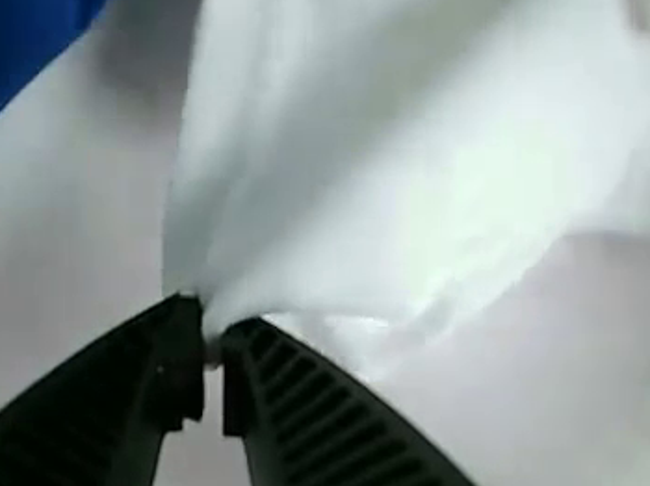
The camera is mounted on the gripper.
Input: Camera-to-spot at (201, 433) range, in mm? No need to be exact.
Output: 220 millimetres or so.
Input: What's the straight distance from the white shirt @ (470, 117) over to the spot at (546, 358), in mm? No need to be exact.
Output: I get 77 millimetres.
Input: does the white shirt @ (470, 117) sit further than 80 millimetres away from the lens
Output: Yes
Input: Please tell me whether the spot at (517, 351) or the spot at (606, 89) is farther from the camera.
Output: It would be the spot at (517, 351).
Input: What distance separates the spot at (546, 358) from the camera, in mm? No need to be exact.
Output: The spot at (546, 358) sits about 214 millimetres away.
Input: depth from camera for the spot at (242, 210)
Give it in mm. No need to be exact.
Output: The spot at (242, 210) sits about 154 millimetres away.
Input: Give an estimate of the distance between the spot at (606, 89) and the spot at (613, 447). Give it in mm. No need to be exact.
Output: The distance is about 96 millimetres.
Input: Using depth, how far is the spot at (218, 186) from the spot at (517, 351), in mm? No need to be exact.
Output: It's about 97 millimetres.
